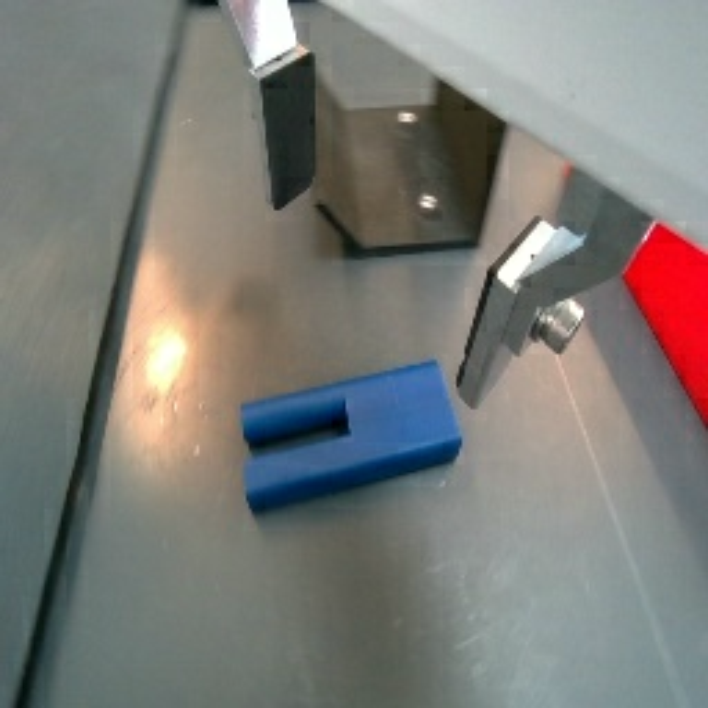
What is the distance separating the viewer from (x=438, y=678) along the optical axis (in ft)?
0.553

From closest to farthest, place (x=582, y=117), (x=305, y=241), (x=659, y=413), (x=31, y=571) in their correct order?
(x=582, y=117) < (x=31, y=571) < (x=659, y=413) < (x=305, y=241)

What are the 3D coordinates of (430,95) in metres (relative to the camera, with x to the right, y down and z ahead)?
(0.071, -0.165, 0.362)

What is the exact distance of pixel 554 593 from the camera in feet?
0.600

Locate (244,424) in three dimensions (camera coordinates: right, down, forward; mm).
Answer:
(-48, 24, 205)

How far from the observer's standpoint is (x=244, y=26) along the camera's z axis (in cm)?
13.3

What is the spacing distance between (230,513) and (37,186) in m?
0.177

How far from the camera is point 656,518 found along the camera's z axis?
197 mm

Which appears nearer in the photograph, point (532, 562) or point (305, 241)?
point (532, 562)

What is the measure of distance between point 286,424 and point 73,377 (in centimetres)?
10.8

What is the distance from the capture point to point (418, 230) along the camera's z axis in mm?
275

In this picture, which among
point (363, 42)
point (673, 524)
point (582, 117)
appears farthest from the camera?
point (363, 42)

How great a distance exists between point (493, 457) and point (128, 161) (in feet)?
0.898

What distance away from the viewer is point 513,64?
67 millimetres

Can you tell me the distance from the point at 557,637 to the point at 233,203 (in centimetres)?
26.4

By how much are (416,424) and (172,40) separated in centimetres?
36.9

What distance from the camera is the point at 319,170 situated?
10.06 inches

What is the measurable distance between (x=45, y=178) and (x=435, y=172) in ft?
0.792

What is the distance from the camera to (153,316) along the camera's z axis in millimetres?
253

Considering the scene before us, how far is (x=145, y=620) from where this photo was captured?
178 mm

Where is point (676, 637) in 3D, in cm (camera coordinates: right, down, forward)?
(13.5, 8.6, 17.5)

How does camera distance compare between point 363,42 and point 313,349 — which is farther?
point 363,42

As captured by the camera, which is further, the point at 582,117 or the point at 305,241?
the point at 305,241
